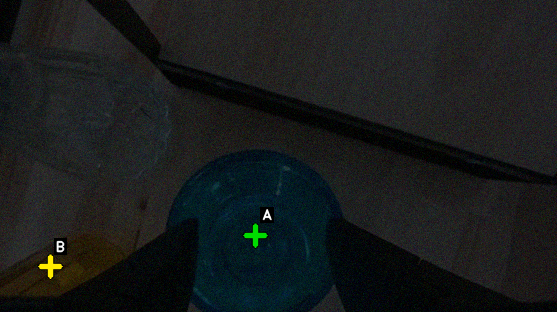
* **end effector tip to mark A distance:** 1.5 centimeters
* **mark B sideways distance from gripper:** 10.0 centimeters left
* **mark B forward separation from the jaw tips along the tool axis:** 3.4 centimeters
